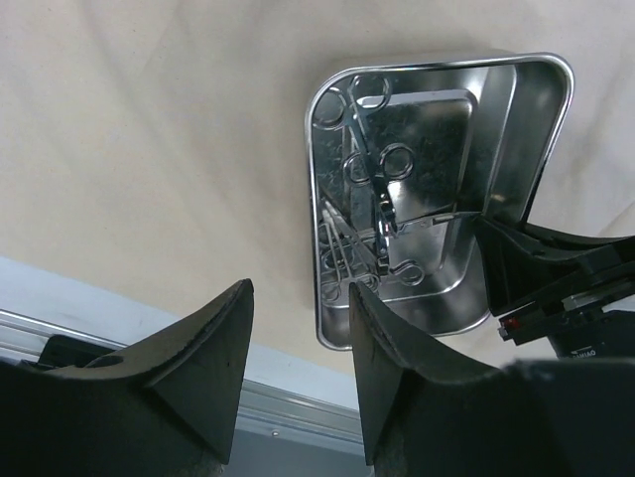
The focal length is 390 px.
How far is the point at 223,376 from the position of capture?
10.4 cm

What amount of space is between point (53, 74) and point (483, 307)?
37.4cm

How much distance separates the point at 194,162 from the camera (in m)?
0.291

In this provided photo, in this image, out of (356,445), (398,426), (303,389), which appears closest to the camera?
(398,426)

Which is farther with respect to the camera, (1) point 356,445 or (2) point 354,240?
(1) point 356,445

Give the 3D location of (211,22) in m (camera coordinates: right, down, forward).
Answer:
(-0.065, -0.137, 0.241)

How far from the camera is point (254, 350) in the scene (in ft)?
1.371

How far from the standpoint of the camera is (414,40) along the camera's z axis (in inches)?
10.45

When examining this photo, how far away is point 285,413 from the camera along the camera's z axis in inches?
19.48

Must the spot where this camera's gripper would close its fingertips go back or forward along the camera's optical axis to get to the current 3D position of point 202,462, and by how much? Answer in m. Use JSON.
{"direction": "back", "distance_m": 0.063}

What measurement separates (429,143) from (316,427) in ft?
1.326

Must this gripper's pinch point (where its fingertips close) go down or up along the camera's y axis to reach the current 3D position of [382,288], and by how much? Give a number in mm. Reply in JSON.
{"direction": "down", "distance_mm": 27}

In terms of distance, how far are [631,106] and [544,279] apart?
0.633 ft

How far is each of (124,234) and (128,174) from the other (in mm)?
54

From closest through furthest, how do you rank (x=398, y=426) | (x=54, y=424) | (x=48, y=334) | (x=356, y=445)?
(x=54, y=424) < (x=398, y=426) < (x=48, y=334) < (x=356, y=445)

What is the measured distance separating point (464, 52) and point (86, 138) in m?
0.269

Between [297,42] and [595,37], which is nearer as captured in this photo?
[297,42]

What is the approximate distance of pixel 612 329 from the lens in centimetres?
21.9

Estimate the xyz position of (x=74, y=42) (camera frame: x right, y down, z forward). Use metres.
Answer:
(-0.147, -0.122, 0.235)

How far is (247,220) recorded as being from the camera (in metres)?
0.325

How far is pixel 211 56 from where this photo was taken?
0.252m

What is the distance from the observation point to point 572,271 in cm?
22.4

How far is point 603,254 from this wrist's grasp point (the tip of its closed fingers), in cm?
17.8

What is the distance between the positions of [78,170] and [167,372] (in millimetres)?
270

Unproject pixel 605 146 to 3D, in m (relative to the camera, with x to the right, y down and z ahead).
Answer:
(0.255, -0.085, 0.339)

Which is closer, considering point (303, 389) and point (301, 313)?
point (301, 313)

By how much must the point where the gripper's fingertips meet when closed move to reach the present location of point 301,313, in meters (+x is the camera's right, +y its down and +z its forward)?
(-0.009, 0.054, 0.246)
